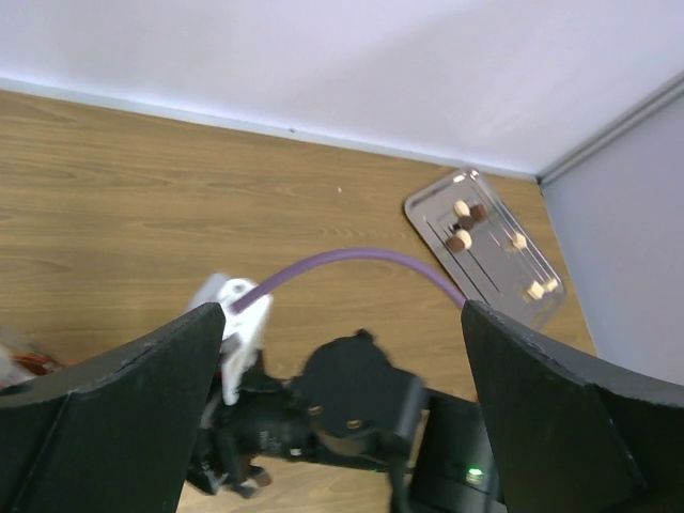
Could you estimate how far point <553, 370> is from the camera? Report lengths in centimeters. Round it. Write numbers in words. Eight centimetres
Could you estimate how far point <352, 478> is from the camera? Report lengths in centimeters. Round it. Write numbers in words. Fifty-six centimetres
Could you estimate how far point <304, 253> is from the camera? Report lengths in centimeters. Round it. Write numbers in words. Sixty-six centimetres
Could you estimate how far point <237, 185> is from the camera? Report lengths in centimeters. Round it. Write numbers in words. Sixty-six centimetres
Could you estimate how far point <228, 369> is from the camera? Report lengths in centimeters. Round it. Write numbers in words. Twenty-seven centimetres
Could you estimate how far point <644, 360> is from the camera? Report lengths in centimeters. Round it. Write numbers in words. Eighty-four centimetres
